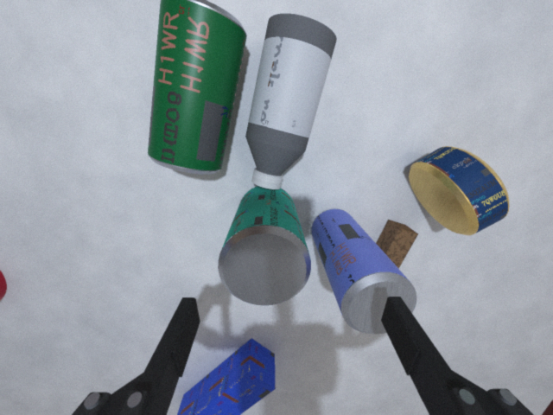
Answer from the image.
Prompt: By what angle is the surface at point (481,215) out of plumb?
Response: ~82°

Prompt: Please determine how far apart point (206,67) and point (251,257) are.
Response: ~0.14 m

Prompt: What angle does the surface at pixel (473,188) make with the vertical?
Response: ~64°

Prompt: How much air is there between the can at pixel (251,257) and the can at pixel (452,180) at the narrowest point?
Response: ~0.12 m

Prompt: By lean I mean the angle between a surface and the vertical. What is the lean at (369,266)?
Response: ~0°

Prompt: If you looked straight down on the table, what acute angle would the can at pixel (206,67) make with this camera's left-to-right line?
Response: ~75°

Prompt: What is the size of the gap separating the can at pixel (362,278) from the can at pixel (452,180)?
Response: ~0.07 m

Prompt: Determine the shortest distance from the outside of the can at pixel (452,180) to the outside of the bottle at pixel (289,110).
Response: ~0.11 m

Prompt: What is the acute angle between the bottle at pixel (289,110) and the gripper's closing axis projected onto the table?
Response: ~76°

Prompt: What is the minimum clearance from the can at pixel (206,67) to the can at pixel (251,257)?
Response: ~0.04 m

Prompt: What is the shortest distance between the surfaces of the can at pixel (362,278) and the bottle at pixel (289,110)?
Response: ~0.06 m

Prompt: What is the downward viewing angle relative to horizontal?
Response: ~71°

